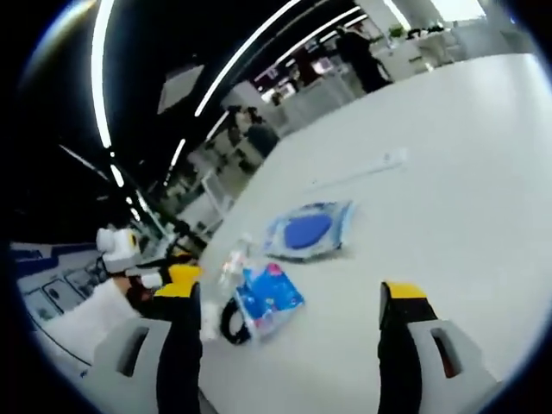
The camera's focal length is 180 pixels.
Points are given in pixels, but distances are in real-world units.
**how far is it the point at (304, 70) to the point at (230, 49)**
1.98m

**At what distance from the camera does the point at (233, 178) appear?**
4.63m

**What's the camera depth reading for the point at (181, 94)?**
2.66m

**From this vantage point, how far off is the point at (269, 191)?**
0.65m

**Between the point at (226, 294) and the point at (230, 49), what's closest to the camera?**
the point at (226, 294)

